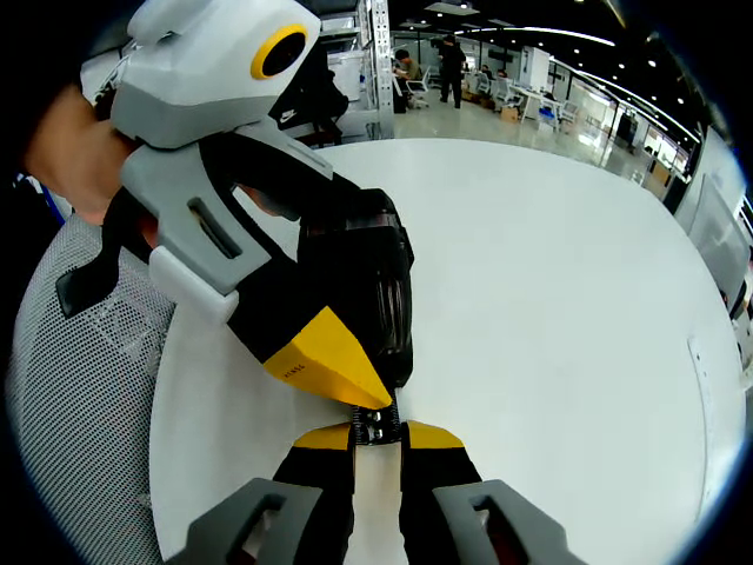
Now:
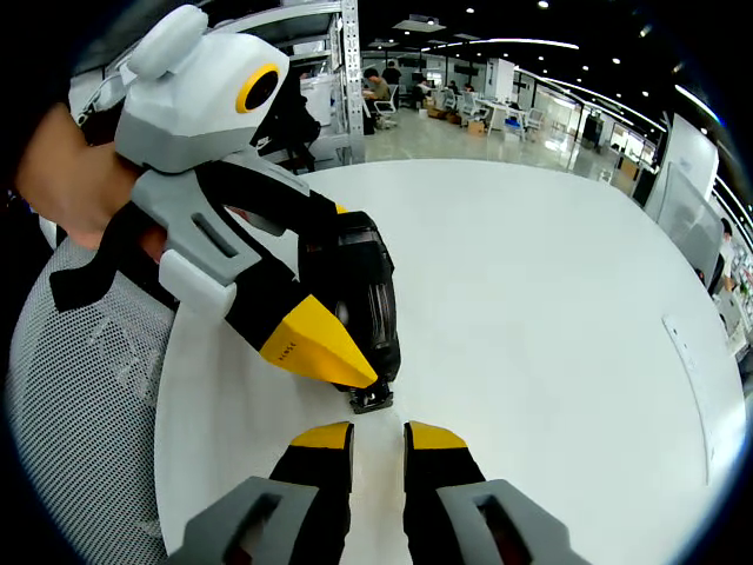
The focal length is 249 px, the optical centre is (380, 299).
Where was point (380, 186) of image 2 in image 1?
[406, 165]
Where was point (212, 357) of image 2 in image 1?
[212, 341]
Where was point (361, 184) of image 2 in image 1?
[385, 160]
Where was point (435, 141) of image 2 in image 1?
[467, 124]
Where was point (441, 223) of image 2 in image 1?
[470, 209]
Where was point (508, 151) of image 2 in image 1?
[541, 140]
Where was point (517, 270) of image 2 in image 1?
[548, 270]
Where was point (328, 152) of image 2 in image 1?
[357, 127]
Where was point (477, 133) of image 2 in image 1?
[510, 120]
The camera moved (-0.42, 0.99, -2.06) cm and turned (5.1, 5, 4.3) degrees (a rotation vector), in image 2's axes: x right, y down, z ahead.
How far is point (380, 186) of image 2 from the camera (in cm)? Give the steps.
In image 1: (406, 165)
Lens distortion: too large to triangulate
Depth by eye: about 33.6 cm
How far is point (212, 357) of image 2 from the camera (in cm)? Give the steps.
In image 1: (212, 341)
Lens distortion: too large to triangulate
Depth by eye: about 16.5 cm
